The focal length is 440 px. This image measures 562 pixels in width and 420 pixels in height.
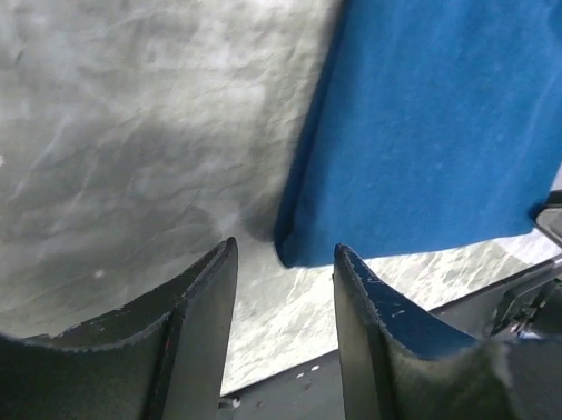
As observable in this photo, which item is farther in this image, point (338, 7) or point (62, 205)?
point (338, 7)

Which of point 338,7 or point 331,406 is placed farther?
point 331,406

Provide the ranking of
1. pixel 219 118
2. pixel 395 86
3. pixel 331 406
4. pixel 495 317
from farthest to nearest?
pixel 495 317 > pixel 331 406 > pixel 395 86 > pixel 219 118

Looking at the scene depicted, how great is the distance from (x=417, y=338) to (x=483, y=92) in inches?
6.05

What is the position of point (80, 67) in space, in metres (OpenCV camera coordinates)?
(-0.046, -0.033, 0.101)

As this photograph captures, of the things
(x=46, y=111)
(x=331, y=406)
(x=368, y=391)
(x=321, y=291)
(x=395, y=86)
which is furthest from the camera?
(x=331, y=406)

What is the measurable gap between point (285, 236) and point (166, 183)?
0.173ft

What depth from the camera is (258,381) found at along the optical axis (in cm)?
21.6

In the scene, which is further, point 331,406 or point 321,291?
point 331,406

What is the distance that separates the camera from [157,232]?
137 millimetres

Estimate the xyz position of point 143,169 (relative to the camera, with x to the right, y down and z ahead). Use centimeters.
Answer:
(-3.9, -1.1, 12.3)

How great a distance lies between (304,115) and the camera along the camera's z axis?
0.149 metres

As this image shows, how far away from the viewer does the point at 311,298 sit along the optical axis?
20.7 centimetres

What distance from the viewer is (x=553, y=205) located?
271mm

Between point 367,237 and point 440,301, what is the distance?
0.156 m

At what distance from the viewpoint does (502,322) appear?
42.5 centimetres

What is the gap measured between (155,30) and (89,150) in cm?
3.4

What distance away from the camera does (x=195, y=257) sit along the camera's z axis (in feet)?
0.496

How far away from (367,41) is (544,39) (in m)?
0.105

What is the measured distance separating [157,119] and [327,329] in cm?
15.4

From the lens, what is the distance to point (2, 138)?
0.327ft

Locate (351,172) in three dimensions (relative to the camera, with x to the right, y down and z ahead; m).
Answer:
(0.027, -0.014, 0.165)

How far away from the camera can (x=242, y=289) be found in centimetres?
17.4
